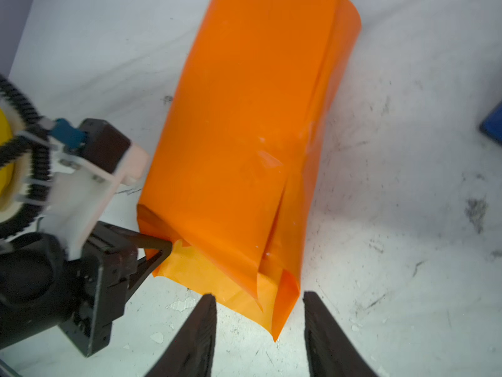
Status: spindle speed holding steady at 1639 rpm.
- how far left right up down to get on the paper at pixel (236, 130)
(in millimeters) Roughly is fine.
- Approximately 13 mm to the left and 47 mm up.
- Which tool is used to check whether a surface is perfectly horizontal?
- A spirit level
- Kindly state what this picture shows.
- The picture shows an orange folded item on a worn, light surface, with dark robotic gripper parts near it.
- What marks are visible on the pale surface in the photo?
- The pale surface bears scattered dark smudges and scuff marks.
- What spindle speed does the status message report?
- The reported spindle speed is 1639 rpm.
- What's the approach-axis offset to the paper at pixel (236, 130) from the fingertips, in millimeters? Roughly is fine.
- About 101 mm, forward only.
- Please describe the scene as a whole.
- A folded, bright item rests on a pale, scuffed surface. Robotic equipment with a ribbed black cable reaches in from the left, and two dark fingertips extend from the bottom edge. A small part of a dark blue object is visible at the right edge.
